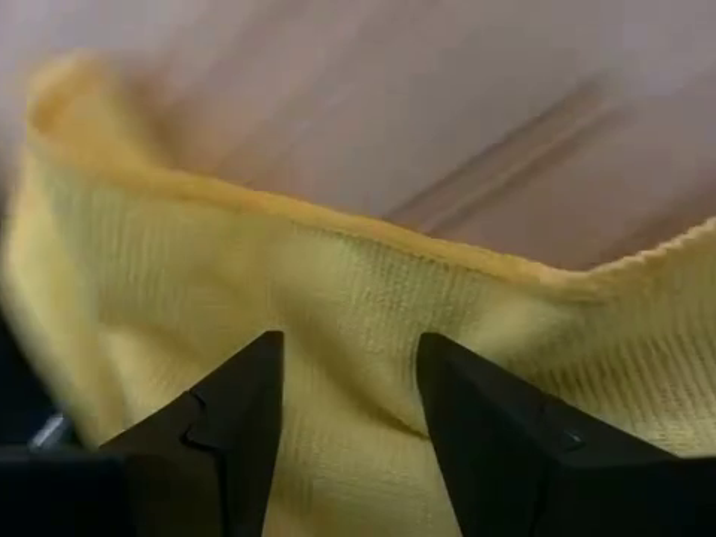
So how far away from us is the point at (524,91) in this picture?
98 millimetres.
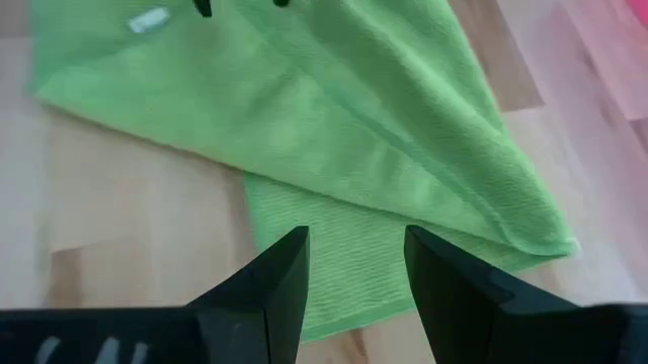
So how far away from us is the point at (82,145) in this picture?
168 millimetres.
